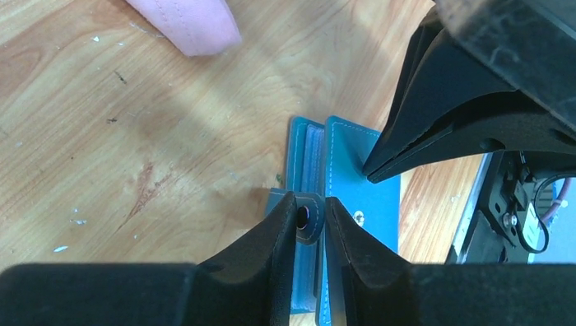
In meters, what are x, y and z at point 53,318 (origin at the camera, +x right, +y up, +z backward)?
(-0.020, -0.014, -0.032)

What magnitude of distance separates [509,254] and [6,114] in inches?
14.70

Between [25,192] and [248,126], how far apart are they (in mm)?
94

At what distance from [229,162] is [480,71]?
4.67 inches

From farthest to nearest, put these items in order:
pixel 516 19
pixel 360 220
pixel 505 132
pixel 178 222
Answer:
1. pixel 360 220
2. pixel 178 222
3. pixel 505 132
4. pixel 516 19

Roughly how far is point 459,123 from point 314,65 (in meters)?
0.110

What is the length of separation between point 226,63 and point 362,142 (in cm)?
8.3

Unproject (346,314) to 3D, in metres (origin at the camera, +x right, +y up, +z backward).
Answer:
(0.010, -0.026, -0.060)

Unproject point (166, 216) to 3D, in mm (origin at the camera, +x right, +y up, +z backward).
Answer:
(-52, -23, -157)

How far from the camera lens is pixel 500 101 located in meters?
0.105

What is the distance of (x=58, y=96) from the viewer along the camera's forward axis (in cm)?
13.9

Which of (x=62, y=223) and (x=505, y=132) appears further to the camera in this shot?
(x=62, y=223)

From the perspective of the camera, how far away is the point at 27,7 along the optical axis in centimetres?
13.6

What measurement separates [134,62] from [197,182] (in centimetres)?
5.8

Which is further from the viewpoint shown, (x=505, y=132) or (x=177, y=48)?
(x=177, y=48)

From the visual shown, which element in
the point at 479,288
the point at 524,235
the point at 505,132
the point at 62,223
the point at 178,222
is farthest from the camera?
the point at 524,235

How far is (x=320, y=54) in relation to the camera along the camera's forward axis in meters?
0.215

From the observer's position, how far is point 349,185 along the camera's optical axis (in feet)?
0.610

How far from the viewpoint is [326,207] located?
13.9 cm

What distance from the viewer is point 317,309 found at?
171 millimetres

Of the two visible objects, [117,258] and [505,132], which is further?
[117,258]

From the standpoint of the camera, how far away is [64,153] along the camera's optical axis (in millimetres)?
139

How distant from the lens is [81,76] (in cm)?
14.4
